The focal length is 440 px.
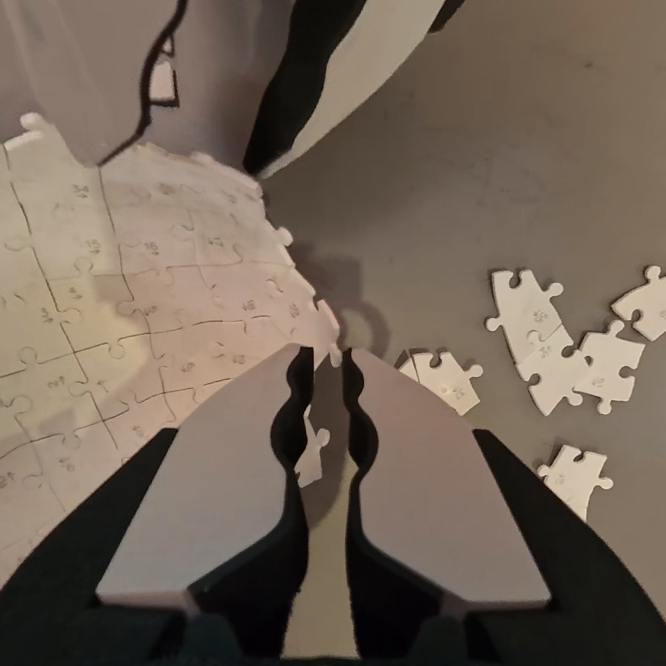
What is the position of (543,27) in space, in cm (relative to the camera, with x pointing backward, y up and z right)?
(-18.3, 11.1, 7.8)

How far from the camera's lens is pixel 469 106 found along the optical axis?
184 mm

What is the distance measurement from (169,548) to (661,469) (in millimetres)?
240

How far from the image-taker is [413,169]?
0.607 ft

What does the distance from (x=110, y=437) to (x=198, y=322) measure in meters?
0.055

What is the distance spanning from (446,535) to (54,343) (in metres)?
0.145

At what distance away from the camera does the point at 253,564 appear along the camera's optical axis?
63mm

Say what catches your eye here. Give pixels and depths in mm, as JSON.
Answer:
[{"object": "half-built puzzle ball", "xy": [0, 317], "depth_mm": 141}]

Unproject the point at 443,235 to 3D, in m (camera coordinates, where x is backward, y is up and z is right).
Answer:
(-0.189, 0.038, 0.045)

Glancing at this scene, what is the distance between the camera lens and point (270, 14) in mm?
174

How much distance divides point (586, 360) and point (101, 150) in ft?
0.655

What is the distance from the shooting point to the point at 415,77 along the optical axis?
18.1cm

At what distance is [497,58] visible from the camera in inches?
7.19

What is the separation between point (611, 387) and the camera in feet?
0.660

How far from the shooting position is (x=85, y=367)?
0.160 m
